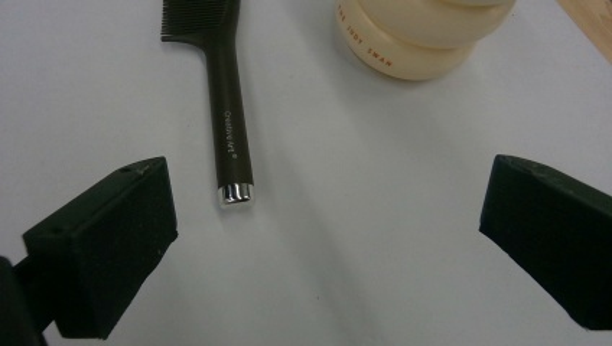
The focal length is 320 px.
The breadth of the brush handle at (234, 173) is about 0.7 inches.
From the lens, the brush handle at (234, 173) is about 6.3 inches away.
